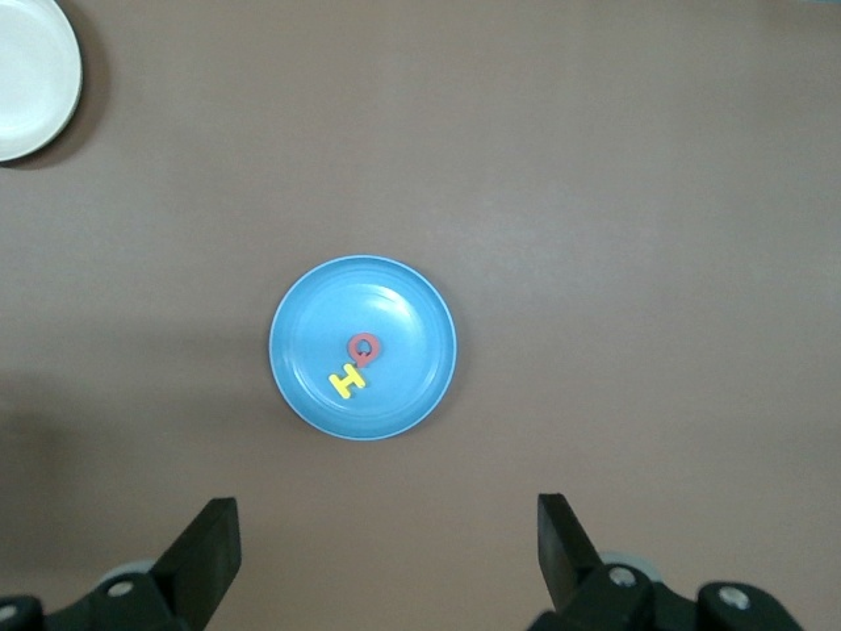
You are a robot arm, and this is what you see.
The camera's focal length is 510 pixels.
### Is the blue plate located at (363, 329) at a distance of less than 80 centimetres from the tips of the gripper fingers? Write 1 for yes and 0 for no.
1

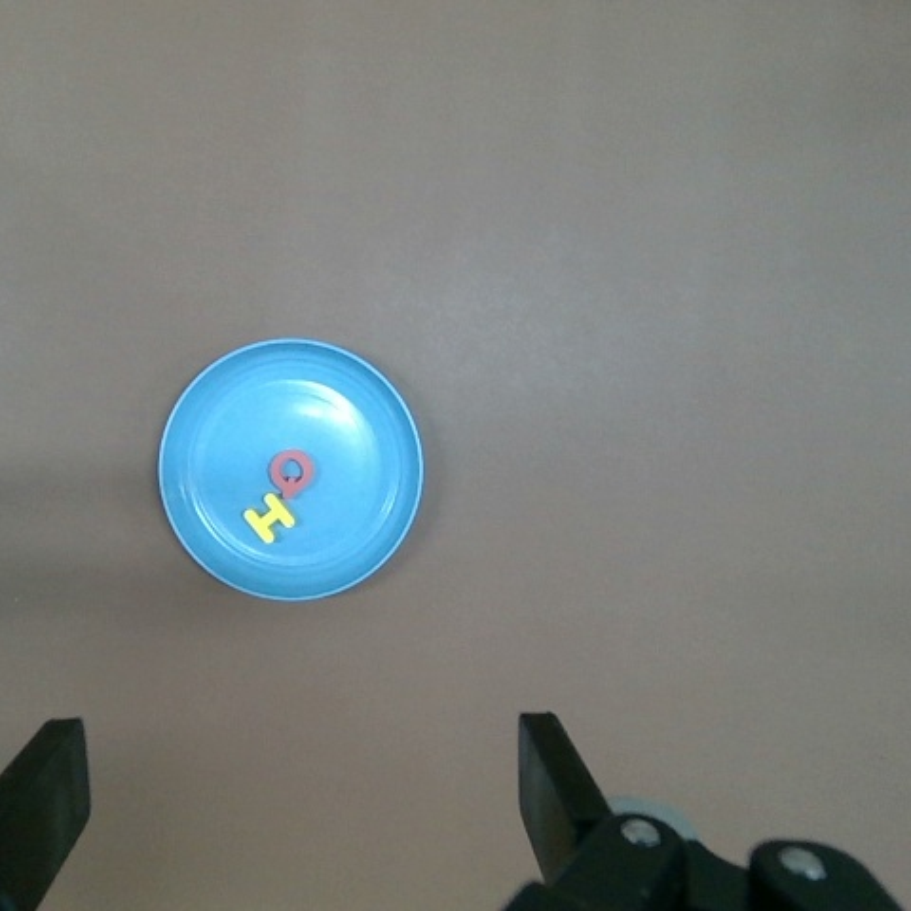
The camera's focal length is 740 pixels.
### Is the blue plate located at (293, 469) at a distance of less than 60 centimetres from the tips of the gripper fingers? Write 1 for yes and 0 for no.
1

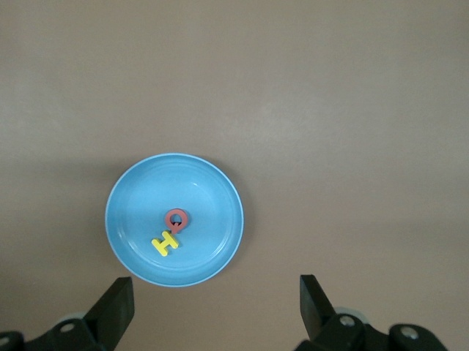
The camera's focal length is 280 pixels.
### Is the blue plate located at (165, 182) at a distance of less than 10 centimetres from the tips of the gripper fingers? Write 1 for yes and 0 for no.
0

